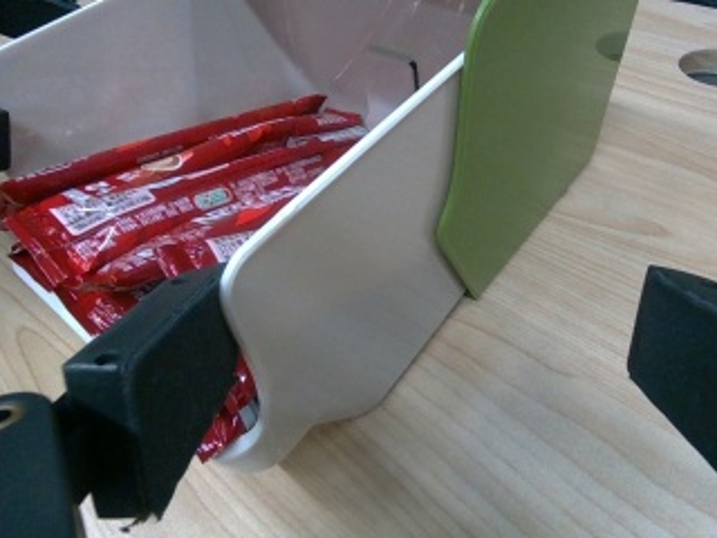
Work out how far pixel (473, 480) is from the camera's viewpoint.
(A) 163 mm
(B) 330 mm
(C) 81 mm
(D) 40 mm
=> (A) 163 mm
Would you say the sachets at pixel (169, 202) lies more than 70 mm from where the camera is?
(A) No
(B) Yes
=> (B) Yes
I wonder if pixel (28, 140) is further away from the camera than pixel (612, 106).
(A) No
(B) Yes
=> (A) No
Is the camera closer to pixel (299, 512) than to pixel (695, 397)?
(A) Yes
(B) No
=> (B) No
